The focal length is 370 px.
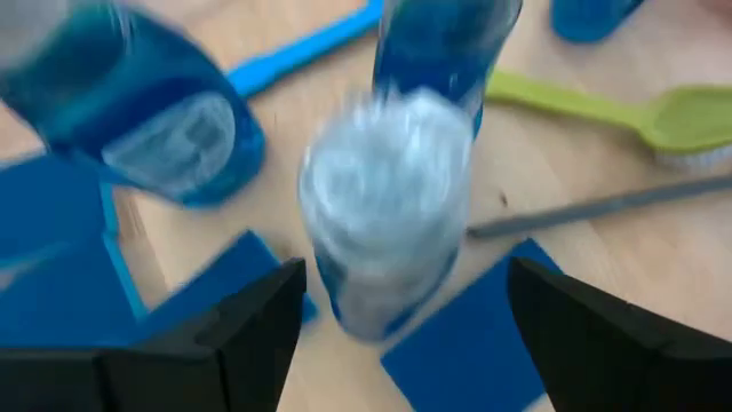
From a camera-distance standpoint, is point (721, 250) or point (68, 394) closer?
point (68, 394)

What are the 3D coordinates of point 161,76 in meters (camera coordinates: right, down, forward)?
(-0.080, -0.051, 0.141)

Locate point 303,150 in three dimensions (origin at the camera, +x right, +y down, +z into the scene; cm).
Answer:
(-4.3, -3.8, 24.7)

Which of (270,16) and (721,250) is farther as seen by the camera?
(270,16)

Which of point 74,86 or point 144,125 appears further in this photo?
point 144,125

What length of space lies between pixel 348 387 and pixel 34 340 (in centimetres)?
19.3

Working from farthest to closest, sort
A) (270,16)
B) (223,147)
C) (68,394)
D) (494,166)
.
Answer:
1. (270,16)
2. (494,166)
3. (223,147)
4. (68,394)

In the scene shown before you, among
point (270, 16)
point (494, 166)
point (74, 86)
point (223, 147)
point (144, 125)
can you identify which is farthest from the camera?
point (270, 16)

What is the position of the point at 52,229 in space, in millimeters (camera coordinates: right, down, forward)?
(-208, 14, 240)

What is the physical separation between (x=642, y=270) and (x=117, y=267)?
1.038 ft

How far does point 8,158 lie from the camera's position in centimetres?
26.8

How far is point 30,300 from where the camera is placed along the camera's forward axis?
22.8 centimetres

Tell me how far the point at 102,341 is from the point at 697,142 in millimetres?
356

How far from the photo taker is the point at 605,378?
0.219ft

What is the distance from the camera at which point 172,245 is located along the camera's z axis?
0.789ft

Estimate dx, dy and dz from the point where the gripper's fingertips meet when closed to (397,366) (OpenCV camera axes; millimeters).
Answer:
(6, 70, 95)

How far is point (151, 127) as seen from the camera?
0.148m

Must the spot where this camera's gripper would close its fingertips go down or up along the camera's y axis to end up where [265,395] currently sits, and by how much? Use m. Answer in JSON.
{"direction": "down", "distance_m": 0.020}

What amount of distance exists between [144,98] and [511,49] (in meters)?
0.224

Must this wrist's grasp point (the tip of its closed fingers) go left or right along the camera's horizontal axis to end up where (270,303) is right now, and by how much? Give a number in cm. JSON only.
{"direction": "left", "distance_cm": 3.1}

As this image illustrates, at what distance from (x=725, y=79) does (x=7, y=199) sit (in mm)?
479

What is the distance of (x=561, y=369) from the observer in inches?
3.14

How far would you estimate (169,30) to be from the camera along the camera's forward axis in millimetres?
147

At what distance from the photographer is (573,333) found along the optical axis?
75mm

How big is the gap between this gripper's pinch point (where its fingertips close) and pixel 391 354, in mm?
117

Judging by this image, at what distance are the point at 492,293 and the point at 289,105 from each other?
179mm

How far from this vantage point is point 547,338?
0.084 metres
